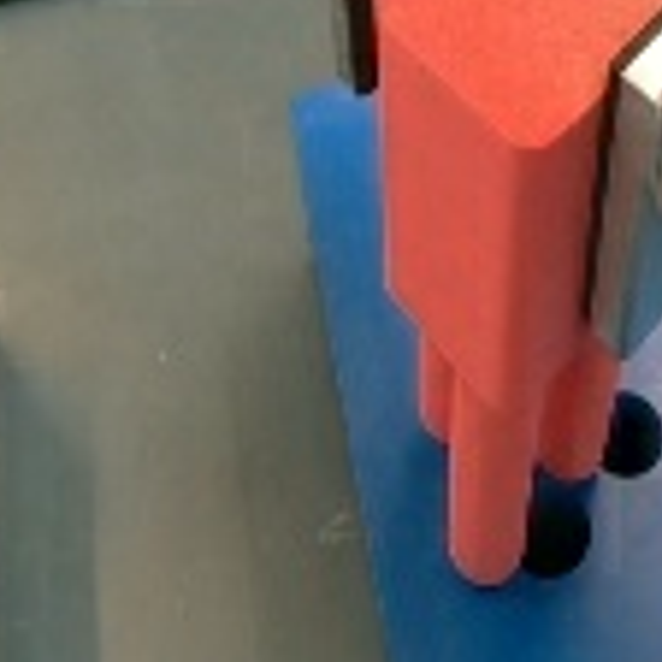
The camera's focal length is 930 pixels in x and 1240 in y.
- I'd like the distance from the camera to the spot at pixel (316, 227). (Unit: cm) No need to be exact.
- 25cm or so.
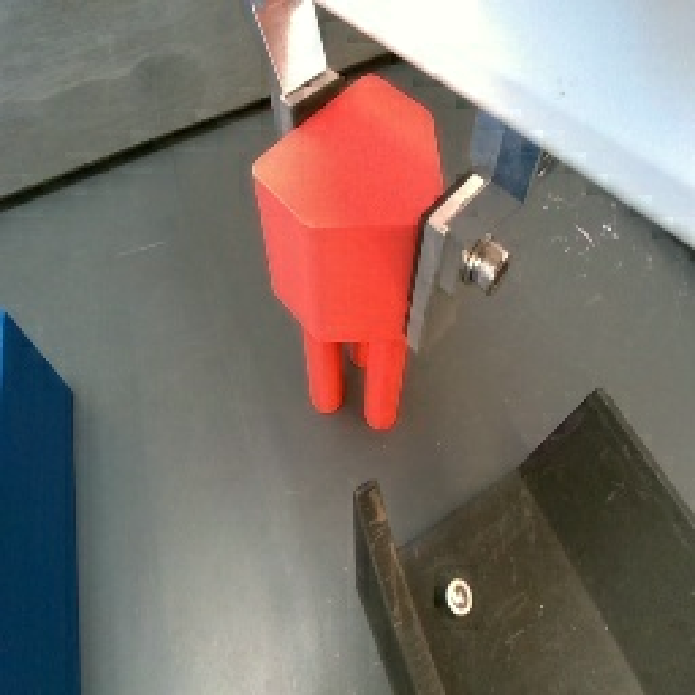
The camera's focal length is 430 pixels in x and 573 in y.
- I'd like the distance from the camera to the spot at pixel (528, 468). (Unit: cm) No need to be exact.
- 18cm or so.
